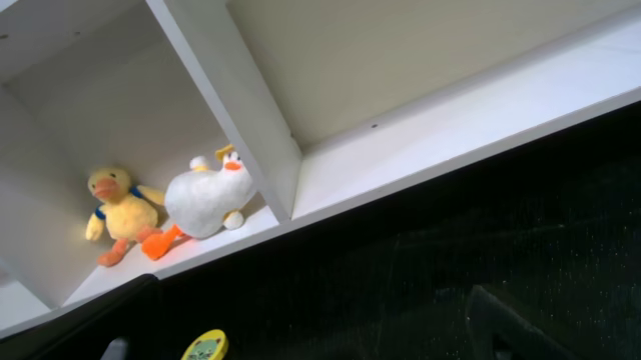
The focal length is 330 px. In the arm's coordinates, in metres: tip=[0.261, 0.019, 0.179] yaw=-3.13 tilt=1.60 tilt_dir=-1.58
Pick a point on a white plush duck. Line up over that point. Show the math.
White plush duck: pixel (207, 195)
Spot straight below the gripper: below the picture
Error right in the picture: about -0.150 m
Error up in the picture: about 0.226 m
Picture right, in the arm's axes = (cos(yaw), sin(yaw)) = (cos(-3.13), sin(-3.13)) = (-1.000, -0.012)
Picture up, in the arm's axes = (-sin(yaw), cos(yaw)) = (0.012, -1.000)
Move = error right * picture right + error up * picture up = -0.150 * (-1.000, -0.012) + 0.226 * (0.012, -1.000) = (0.153, -0.224) m
Target = tip + move = (0.261, 0.019) + (0.153, -0.224) = (0.414, -0.205) m
Length of the move = sqrt(0.153^2 + (-0.224)^2) = 0.271 m
Lined up to begin with (within 0.02 m)? 0.271 >= 0.02, so no
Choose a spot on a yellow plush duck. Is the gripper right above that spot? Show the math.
Yellow plush duck: pixel (127, 214)
Spot straight below the gripper: below the picture
Error right in the picture: about -0.310 m
Error up in the picture: about 0.298 m
Picture right, in the arm's axes = (cos(yaw), sin(yaw)) = (cos(-3.13), sin(-3.13)) = (-1.000, -0.012)
Picture up, in the arm's axes = (-sin(yaw), cos(yaw)) = (0.012, -1.000)
Move = error right * picture right + error up * picture up = -0.310 * (-1.000, -0.012) + 0.298 * (0.012, -1.000) = (0.314, -0.294) m
Target = tip + move = (0.261, 0.019) + (0.314, -0.294) = (0.575, -0.275) m
Length of the move = sqrt(0.314^2 + (-0.294)^2) = 0.430 m
Lined up (within 0.02 m)? 0.430 >= 0.02, so no
